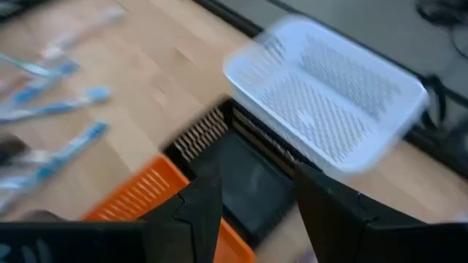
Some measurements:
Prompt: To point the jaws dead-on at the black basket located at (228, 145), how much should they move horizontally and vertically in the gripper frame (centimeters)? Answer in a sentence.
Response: In the gripper's frame, pointing the fingers straight at the black basket located at (228, 145) calls for a shift of 2.0 cm to the left and 7.5 cm down.

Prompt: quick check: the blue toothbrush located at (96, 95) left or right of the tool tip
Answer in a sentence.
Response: For alignment with the blue toothbrush located at (96, 95), the direction of travel is left.

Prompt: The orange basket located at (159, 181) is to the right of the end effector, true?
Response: nope

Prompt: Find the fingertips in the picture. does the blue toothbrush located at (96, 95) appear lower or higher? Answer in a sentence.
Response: The blue toothbrush located at (96, 95) is higher in the picture.

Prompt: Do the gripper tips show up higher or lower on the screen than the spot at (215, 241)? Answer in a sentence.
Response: The gripper tips are higher in the photo.

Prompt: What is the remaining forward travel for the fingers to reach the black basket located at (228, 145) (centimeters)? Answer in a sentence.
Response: In the pointing direction, the distance still to close between the jaws and the black basket located at (228, 145) is 20.4 cm.

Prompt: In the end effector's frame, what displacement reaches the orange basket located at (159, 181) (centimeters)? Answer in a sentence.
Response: The fingertips will meet the orange basket located at (159, 181) after a gripper-frame move of 10.0 cm to the left, 9.6 cm down and 14.4 cm forward.

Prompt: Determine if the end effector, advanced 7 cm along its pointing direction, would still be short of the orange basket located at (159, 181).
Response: yep

